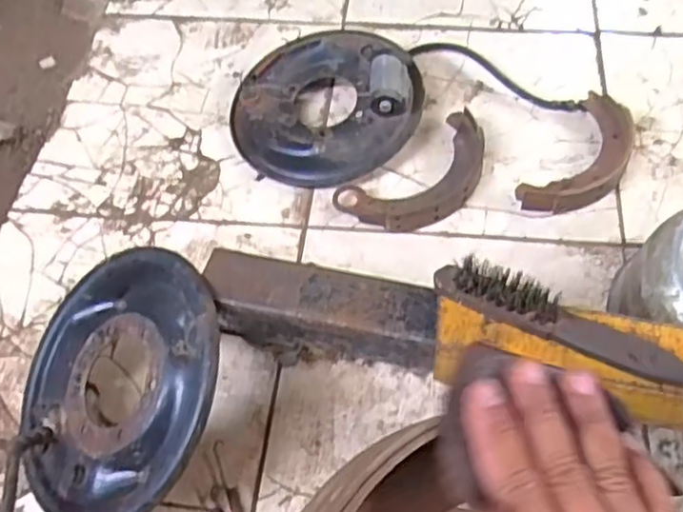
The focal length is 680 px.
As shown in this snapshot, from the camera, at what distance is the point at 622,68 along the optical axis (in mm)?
992

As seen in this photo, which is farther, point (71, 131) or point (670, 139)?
point (71, 131)

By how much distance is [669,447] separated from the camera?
700mm

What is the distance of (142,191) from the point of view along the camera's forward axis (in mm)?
946

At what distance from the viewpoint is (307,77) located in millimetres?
984

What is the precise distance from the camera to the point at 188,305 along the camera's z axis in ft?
2.159

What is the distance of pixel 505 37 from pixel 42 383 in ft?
2.609

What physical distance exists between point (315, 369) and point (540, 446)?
51.7cm

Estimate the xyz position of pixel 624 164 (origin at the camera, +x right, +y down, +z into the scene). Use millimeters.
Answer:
(369, -120, 874)

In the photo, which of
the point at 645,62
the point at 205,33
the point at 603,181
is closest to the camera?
the point at 603,181

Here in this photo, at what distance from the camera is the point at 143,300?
737mm

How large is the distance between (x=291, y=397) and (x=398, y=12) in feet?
2.123

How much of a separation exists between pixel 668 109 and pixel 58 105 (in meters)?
0.882

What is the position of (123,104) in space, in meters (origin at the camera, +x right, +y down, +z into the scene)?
(-0.320, -0.223, 1.026)

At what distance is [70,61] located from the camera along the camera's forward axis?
1081 mm

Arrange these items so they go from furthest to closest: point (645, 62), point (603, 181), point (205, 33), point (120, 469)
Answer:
point (205, 33)
point (645, 62)
point (603, 181)
point (120, 469)

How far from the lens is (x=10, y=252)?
2.964 ft

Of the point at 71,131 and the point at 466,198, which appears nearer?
the point at 466,198

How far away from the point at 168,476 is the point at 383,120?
1.720 feet

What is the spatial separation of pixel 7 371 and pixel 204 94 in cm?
46.6

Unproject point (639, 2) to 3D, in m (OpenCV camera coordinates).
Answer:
(0.475, -0.405, 1.066)

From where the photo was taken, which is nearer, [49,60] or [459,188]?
[459,188]

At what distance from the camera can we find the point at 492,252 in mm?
849
